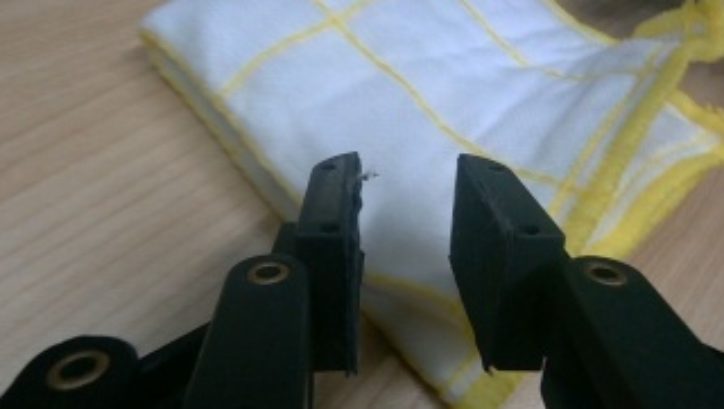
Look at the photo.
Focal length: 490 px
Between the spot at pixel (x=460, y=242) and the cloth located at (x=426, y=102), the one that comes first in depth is the spot at pixel (x=460, y=242).
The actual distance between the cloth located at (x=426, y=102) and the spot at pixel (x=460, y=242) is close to 5.5cm.
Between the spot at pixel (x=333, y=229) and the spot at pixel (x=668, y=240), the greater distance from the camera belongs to the spot at pixel (x=668, y=240).
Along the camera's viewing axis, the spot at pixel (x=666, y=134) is 14.5cm out.
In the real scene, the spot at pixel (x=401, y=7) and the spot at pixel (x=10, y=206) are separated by 12.1cm, point to point.
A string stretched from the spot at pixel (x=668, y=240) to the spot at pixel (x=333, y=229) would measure 13.0cm.
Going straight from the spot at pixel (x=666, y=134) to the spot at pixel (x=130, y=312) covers 15.4cm.
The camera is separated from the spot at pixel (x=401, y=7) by 15.2cm.
